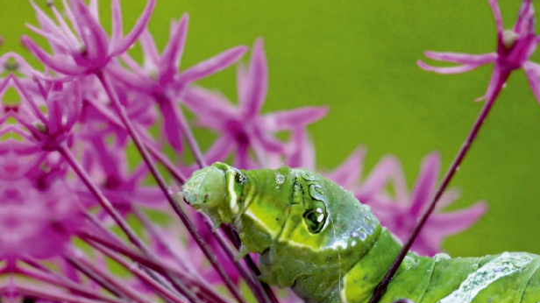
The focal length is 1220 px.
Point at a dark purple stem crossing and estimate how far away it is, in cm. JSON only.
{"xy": [440, 190], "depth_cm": 9.7}
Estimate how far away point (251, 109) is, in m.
0.125
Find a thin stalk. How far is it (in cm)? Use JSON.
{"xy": [177, 207], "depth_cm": 9.8}
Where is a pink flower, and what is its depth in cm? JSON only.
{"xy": [406, 200], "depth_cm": 13.8}
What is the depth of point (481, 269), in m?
0.100
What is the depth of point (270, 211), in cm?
9.7
